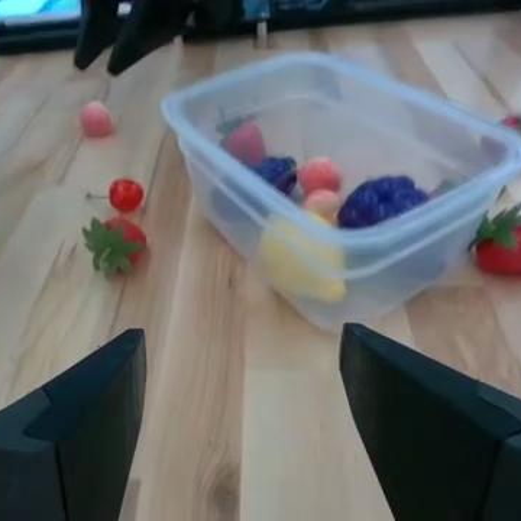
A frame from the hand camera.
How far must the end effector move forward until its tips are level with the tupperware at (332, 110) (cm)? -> Estimated 23.3 cm.
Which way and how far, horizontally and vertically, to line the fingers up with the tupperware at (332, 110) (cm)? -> 7.9 cm to the right and 4.6 cm up should do it.
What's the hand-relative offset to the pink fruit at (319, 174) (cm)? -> 7.0 cm to the right, 0.6 cm up and 21.7 cm forward to get there.
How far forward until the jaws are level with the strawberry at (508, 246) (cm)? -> The strawberry at (508, 246) is 14.3 cm ahead.
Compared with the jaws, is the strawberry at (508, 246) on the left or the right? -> I'm going with right.
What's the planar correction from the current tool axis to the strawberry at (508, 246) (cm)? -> To line the gripper up with the strawberry at (508, 246) in its own frame, it should move 15.7 cm to the right and 2.1 cm down.
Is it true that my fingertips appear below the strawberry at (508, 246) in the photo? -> Yes.
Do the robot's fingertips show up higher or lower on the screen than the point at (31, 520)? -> The robot's fingertips are higher in the photo.
